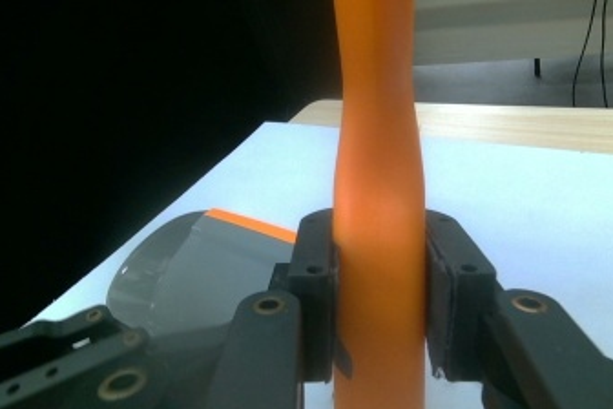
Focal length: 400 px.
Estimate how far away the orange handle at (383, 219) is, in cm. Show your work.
True span: about 2.0 cm
Edges: (334, 219), (424, 219)
Span in pixels = 424 - 334 = 90 px
Distance from the camera = focal length * true span / span in pixels = 400 * 2.0 / 90 = 8.9 cm
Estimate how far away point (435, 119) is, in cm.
46.6
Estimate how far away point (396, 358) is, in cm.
8.5
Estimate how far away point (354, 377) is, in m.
0.086
